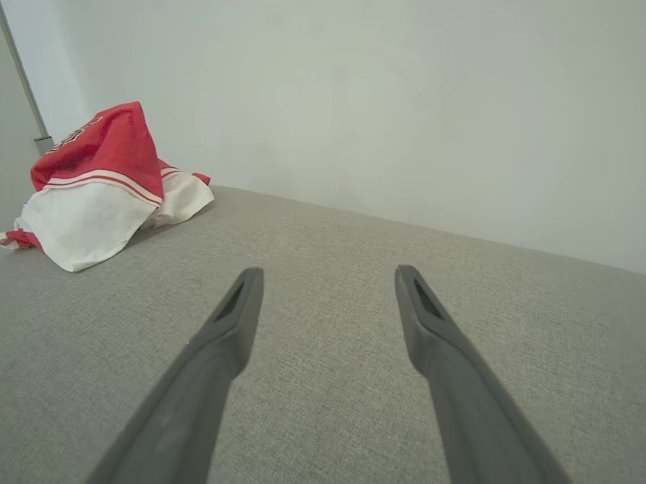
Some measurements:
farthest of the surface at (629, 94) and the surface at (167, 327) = surface at (629, 94)
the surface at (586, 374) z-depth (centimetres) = 21
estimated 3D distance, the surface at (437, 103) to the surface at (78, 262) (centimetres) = 54
